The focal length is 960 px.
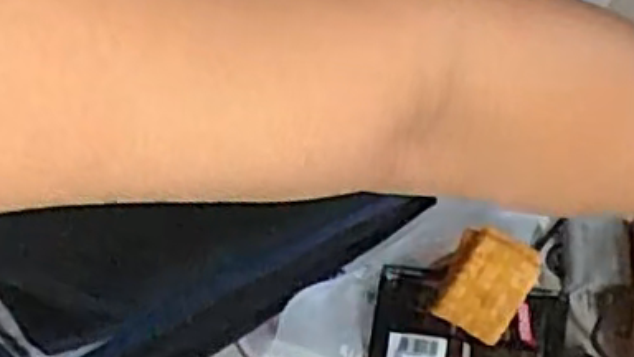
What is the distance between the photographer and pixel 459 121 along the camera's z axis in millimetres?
312

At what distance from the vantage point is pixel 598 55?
33.7 centimetres

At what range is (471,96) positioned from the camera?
305mm

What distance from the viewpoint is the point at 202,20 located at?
0.823 ft

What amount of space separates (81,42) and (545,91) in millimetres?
167

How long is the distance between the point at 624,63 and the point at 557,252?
323 mm

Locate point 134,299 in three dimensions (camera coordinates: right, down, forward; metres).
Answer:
(-0.084, 0.056, 0.434)

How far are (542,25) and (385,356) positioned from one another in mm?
314

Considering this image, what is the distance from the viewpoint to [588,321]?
622mm

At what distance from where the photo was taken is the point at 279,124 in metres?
0.27

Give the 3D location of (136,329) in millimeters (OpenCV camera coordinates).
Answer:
(-84, 70, 439)

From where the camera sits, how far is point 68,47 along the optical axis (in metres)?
0.22

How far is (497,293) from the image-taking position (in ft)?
1.89

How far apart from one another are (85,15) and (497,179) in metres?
0.18

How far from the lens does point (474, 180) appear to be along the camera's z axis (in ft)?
1.17

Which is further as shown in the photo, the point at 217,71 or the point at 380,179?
the point at 380,179

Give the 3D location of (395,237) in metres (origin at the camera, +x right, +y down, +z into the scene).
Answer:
(0.051, 0.039, 0.629)

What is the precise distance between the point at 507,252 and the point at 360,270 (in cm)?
9.4
